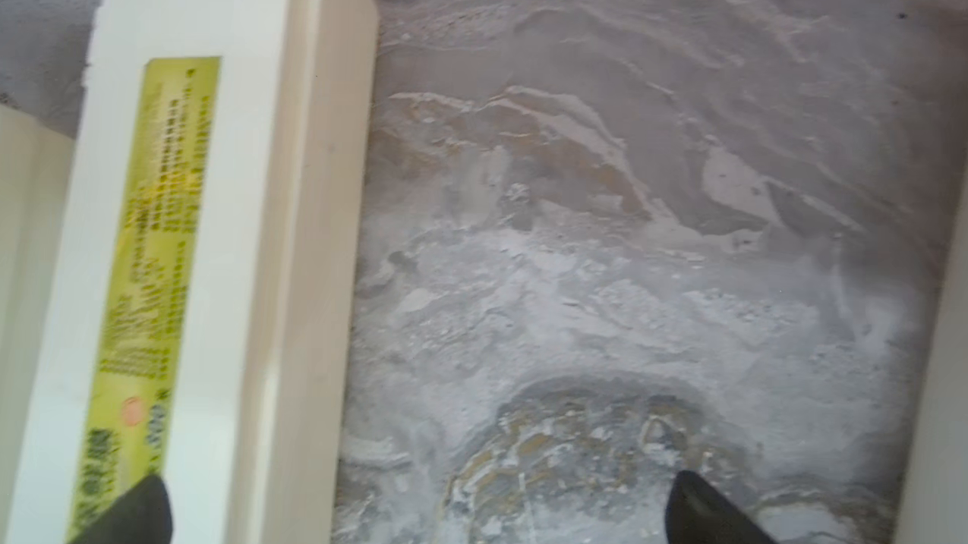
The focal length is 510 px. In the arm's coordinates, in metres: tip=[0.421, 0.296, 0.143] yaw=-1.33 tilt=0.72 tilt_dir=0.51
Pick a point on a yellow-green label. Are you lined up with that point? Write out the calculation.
Yellow-green label: pixel (126, 440)
Spot straight below the gripper: (494, 414)
Offset right in the picture ≈ -0.102 m
Offset up in the picture ≈ 0.000 m
Picture right, in the arm's axes = (cos(yaw), sin(yaw)) = (cos(-1.33), sin(-1.33)) = (0.238, -0.971)
Picture up, in the arm's axes = (-sin(yaw), cos(yaw)) = (0.971, 0.238)
Move = offset right × picture right + offset up × picture up = -0.102 × (0.238, -0.971) + 0.000 × (0.971, 0.238) = (-0.024, 0.099) m
New position = tip + move = (0.421, 0.296) + (-0.024, 0.099) = (0.397, 0.395) m
Length of the move = √((-0.024)² + 0.099²) = 0.102 m
Lined up (within 0.02 m)? 0.102 ≥ 0.02, so no
